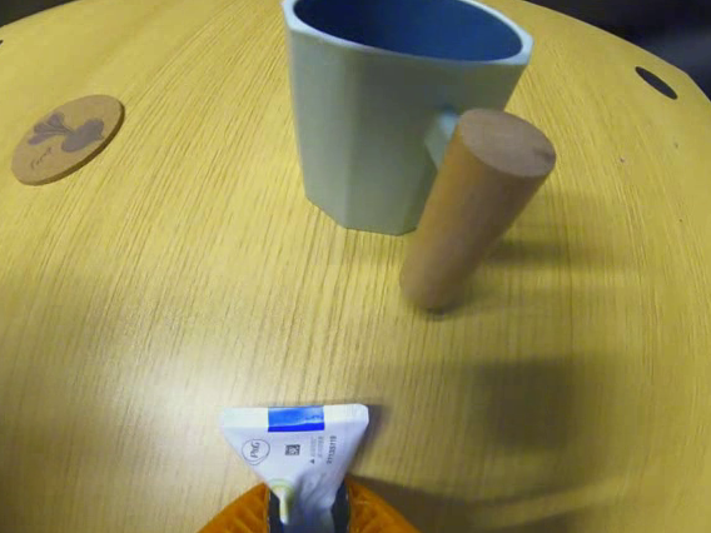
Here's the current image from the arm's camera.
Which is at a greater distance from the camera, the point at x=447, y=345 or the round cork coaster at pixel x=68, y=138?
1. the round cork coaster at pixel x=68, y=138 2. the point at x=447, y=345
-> 1
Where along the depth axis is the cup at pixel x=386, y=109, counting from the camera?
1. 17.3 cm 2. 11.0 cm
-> 2
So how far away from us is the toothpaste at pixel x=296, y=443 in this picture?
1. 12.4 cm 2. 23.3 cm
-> 1
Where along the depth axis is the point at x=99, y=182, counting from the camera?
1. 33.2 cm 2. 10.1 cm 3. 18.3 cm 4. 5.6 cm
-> 3
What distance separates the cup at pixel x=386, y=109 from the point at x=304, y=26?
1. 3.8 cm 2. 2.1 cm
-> 1
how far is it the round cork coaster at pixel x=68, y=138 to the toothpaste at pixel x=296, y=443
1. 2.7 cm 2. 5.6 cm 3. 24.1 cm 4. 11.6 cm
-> 3
